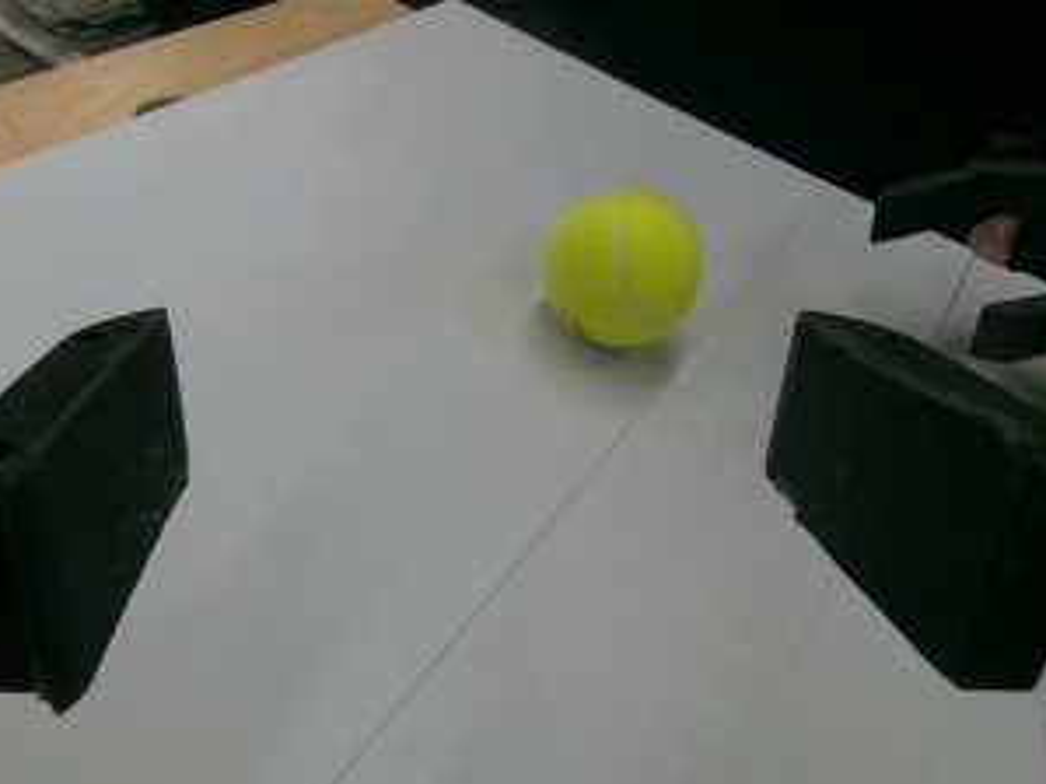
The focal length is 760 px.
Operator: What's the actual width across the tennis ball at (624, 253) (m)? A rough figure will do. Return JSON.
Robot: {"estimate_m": 0.06}
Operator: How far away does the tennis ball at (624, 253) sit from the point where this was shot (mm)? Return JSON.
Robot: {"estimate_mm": 299}
